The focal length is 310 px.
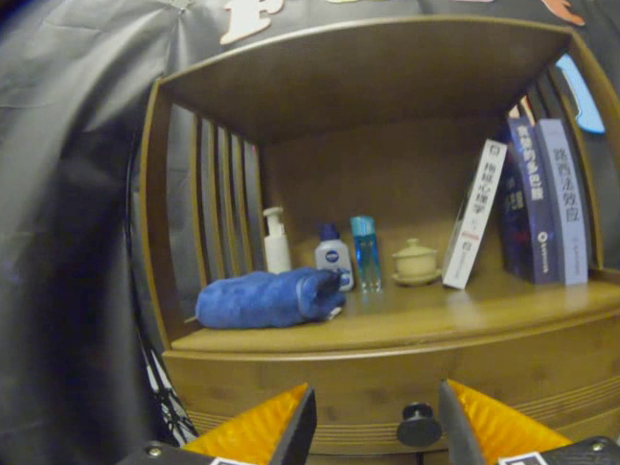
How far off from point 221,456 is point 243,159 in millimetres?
585

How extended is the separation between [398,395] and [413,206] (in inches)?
17.37

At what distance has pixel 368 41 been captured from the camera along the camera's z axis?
12.92 inches

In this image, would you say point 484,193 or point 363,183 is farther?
point 363,183

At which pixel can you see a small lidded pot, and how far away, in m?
(415,262), 0.481 m

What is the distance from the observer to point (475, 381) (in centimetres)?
21.4

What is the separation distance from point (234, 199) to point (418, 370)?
0.434m

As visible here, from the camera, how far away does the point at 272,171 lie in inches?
26.32

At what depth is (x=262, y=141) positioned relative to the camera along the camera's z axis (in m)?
0.655

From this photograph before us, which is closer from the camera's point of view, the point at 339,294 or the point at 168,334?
the point at 168,334

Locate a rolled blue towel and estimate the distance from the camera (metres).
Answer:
[269,299], 0.343 metres

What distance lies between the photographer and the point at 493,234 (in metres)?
0.527

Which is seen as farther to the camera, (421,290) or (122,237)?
(122,237)

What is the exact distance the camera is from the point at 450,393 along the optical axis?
114 millimetres

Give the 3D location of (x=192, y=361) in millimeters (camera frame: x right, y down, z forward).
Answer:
(-132, 148, 289)

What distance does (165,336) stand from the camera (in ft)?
1.021

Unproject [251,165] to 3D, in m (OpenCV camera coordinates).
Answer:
(-0.127, -0.161, 0.643)

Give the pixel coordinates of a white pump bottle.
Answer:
[276,241]

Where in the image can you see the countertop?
(429, 313)

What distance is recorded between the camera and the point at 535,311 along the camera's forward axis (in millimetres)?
234

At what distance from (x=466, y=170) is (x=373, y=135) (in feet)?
0.678
